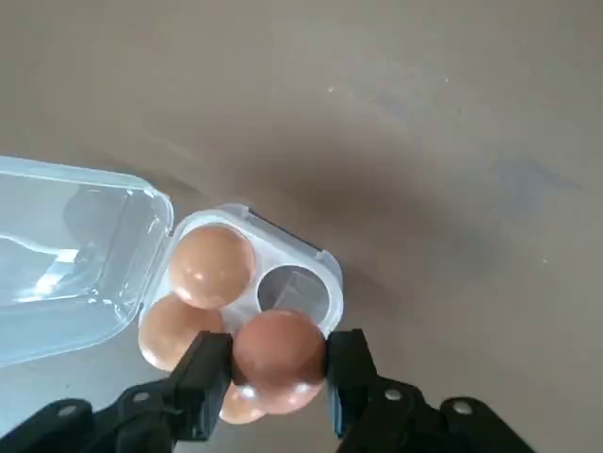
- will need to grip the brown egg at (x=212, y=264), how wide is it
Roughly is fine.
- 0.04 metres
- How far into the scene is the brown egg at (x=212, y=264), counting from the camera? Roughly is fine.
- 0.18 metres
